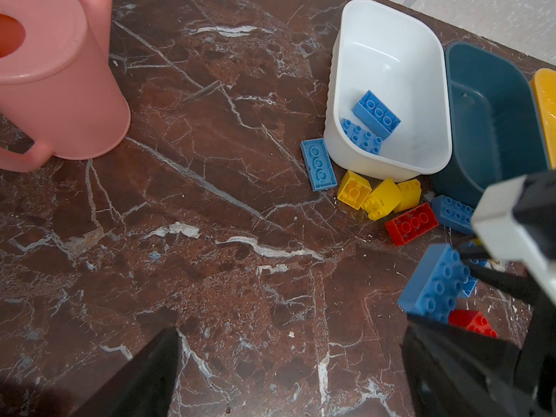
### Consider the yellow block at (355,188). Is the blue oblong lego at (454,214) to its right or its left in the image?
right

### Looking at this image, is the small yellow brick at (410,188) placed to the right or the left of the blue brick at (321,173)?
right

